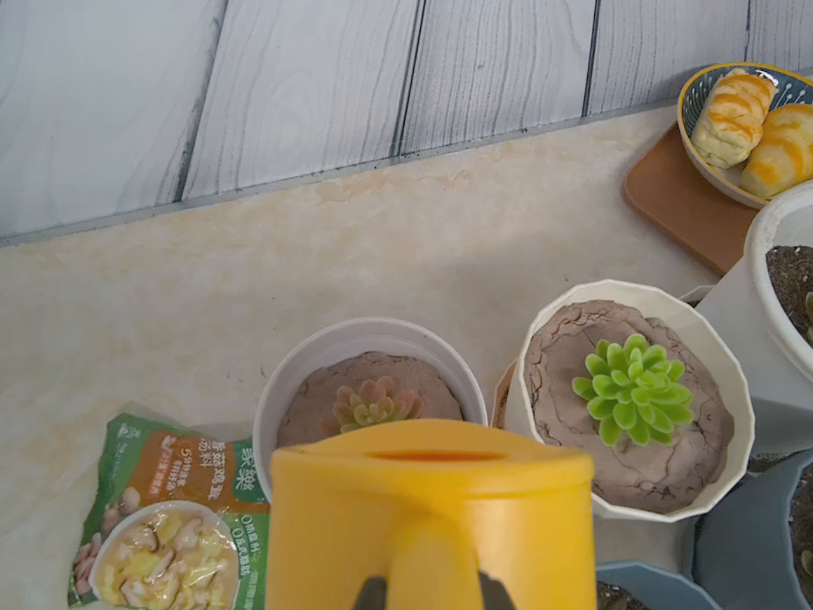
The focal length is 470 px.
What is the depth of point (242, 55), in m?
0.386
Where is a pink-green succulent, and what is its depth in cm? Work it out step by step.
Position in the image: (370, 403)
Edges: (332, 411), (416, 393)
Span in pixels = sqrt((416 - 332)^2 + (411 - 393)^2) = 86 px
Actual span: about 5.0 cm
Depth = focal length * actual span / span in pixels = 470 * 5.0 / 86 = 27.3 cm
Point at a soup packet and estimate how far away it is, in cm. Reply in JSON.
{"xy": [168, 526], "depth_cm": 33.0}
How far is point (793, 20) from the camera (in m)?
0.538
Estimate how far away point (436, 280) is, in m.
0.447
